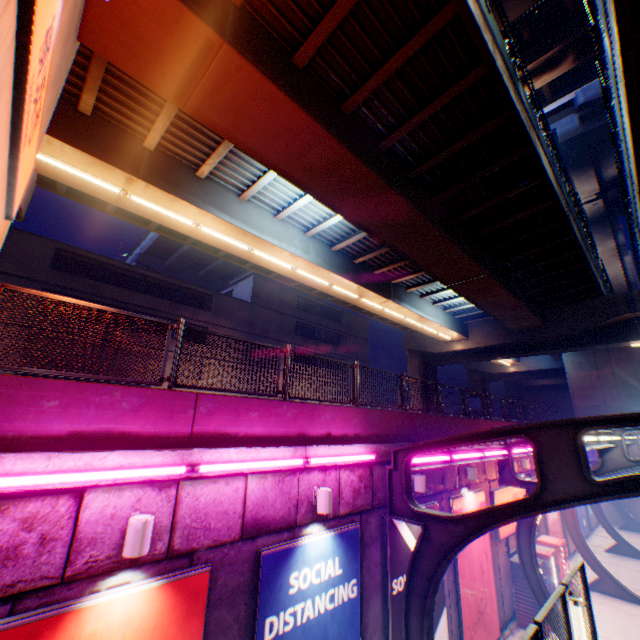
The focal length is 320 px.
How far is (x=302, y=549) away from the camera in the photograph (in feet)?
19.7

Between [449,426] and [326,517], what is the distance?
21.3ft

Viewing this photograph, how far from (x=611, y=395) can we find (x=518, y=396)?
22.3 metres

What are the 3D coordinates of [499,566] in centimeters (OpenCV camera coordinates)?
(667, 916, 1189)

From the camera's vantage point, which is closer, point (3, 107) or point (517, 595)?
point (3, 107)

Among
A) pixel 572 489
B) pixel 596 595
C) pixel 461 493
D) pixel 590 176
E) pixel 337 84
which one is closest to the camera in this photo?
pixel 572 489

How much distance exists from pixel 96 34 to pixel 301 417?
8.71m

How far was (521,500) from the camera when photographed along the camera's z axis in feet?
17.9

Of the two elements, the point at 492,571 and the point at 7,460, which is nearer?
the point at 7,460

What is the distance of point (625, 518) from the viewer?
2381cm

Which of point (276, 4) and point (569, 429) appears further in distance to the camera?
point (276, 4)

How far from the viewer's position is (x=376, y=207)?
11.0 meters

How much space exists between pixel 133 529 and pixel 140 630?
1.33 meters

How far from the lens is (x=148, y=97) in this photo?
9203 millimetres

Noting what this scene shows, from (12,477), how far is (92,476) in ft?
2.43

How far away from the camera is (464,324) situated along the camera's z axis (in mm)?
26672

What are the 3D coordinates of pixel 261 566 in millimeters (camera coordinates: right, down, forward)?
(-986, 4155, 5395)

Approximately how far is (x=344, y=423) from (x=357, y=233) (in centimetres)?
1000

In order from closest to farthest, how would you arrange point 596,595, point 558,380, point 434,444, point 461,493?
point 434,444 < point 461,493 < point 596,595 < point 558,380

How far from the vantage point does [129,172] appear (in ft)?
32.6

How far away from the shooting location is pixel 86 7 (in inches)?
233

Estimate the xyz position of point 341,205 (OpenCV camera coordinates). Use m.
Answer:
(0.74, -3.94, 11.01)

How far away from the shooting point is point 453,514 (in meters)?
6.20
